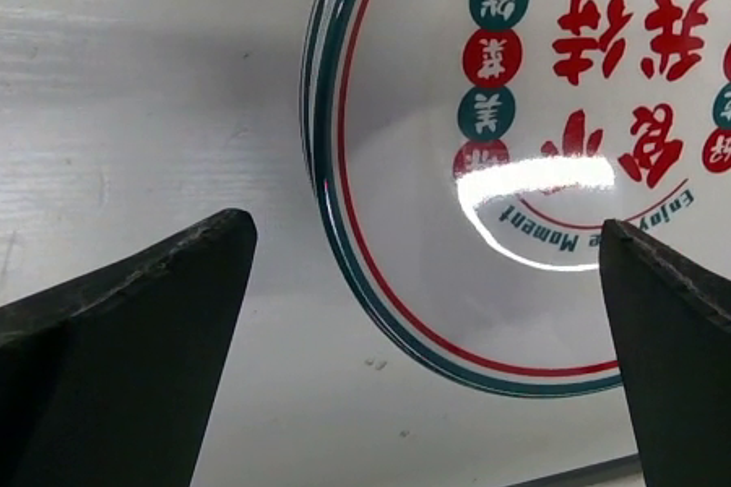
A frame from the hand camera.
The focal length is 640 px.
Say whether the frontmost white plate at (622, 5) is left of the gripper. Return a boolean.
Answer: false
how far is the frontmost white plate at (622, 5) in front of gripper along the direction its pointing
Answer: 7.4cm along the approach axis.
